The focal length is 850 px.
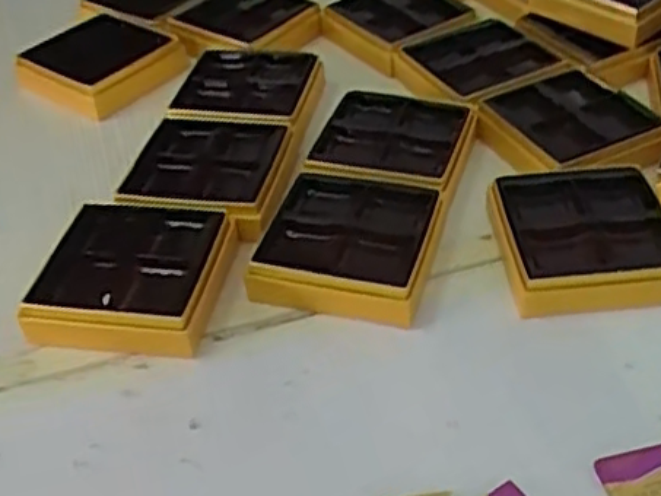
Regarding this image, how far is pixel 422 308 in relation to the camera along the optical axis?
0.487 metres

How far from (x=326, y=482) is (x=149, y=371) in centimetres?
12.4

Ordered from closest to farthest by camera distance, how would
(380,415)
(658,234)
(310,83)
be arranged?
1. (380,415)
2. (658,234)
3. (310,83)

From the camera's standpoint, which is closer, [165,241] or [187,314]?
[187,314]

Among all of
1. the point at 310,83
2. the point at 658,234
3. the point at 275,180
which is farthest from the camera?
the point at 310,83

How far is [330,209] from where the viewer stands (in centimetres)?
53.3

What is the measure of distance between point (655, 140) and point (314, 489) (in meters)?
0.319

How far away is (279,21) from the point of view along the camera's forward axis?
73.8cm

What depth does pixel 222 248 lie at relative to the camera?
1.667 feet

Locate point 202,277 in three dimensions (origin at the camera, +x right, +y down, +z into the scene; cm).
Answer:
(-7.2, 1.7, 48.1)

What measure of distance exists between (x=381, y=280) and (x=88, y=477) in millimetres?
182

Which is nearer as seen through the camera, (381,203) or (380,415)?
(380,415)

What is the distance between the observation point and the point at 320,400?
44.5 cm

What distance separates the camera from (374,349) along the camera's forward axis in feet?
1.533

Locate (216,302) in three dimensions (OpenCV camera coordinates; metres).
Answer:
(-0.067, 0.032, 0.500)

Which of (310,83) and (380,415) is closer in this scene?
(380,415)

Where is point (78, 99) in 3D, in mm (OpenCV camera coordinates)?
(-200, -118, 682)

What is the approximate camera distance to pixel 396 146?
58.2 centimetres

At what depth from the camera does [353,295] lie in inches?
18.75

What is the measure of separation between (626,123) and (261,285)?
304 mm

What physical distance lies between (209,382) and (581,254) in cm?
22.6

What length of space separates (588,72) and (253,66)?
259 millimetres

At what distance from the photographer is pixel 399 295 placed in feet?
1.513
